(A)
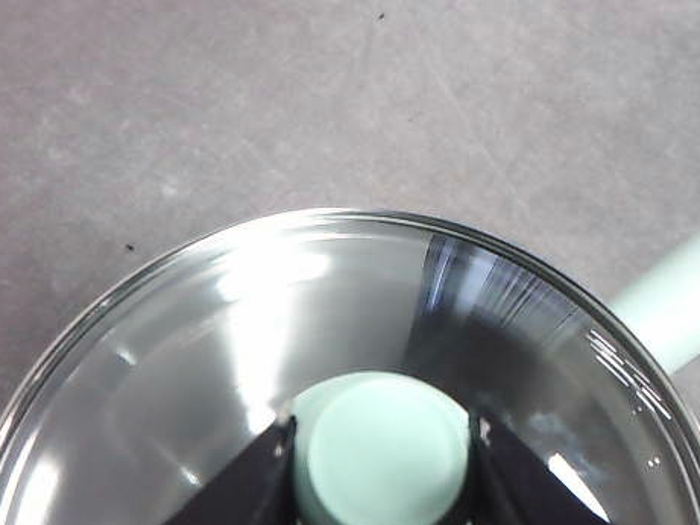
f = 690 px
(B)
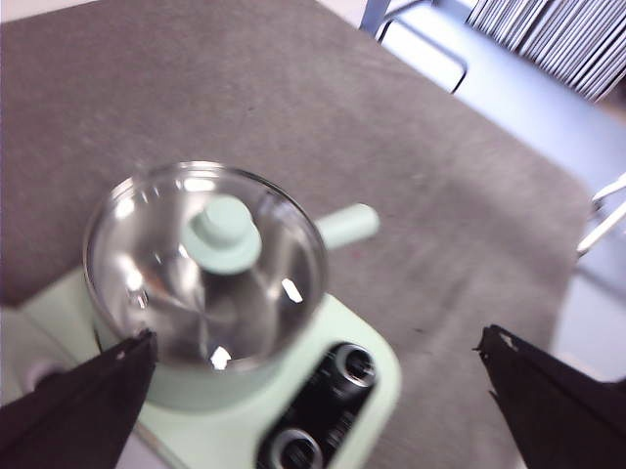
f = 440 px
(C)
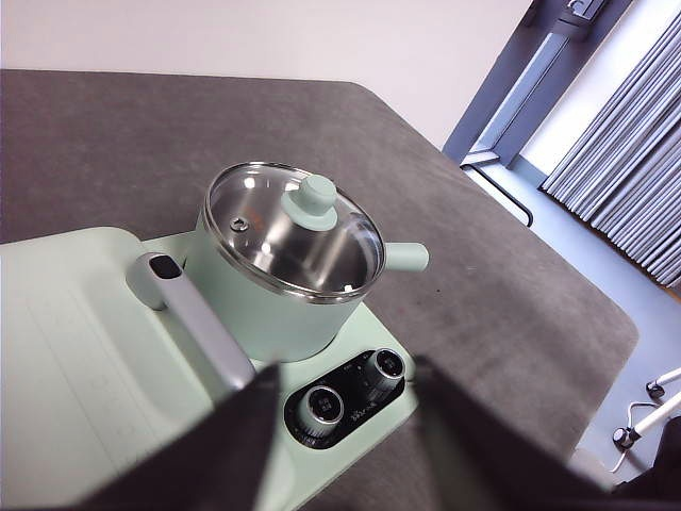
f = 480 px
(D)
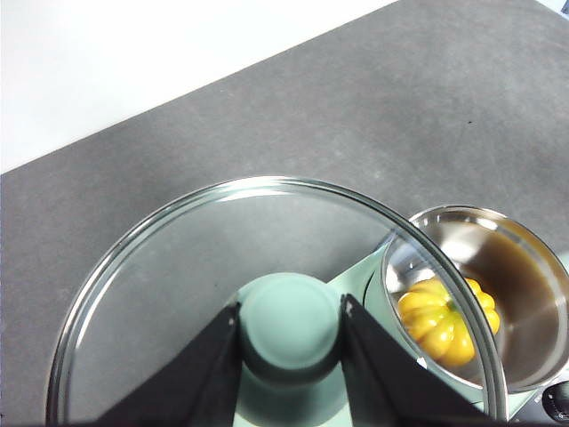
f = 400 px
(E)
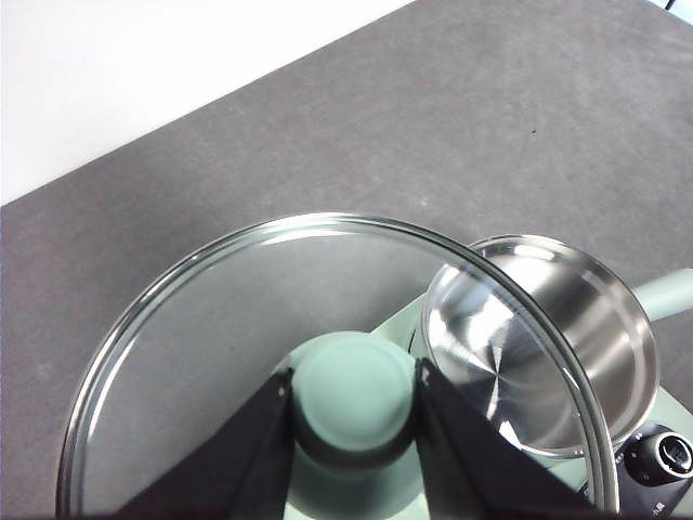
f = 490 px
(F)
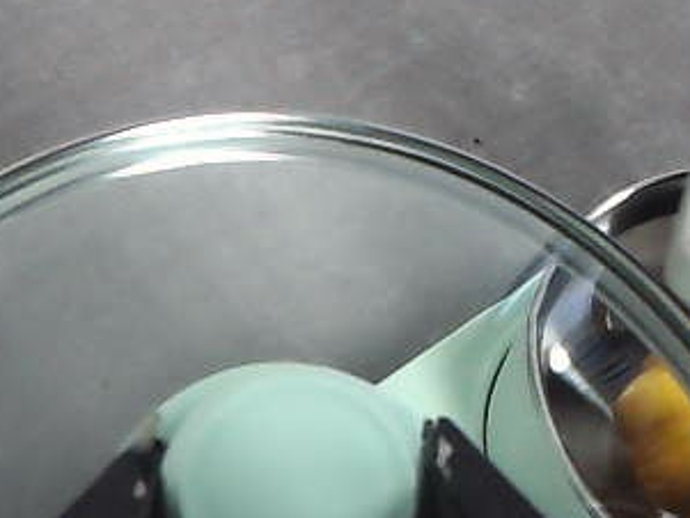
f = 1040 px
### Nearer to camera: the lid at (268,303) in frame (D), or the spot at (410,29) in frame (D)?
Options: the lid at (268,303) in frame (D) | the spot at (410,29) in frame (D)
the lid at (268,303) in frame (D)

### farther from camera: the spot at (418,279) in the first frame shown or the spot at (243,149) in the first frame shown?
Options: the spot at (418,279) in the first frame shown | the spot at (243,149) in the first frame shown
the spot at (243,149) in the first frame shown

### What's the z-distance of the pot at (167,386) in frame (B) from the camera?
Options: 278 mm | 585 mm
278 mm

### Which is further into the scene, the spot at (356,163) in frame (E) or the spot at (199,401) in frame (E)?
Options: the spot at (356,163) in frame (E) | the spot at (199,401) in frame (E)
the spot at (356,163) in frame (E)

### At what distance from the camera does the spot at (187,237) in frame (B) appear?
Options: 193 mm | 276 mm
276 mm

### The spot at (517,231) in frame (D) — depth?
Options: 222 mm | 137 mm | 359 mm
359 mm

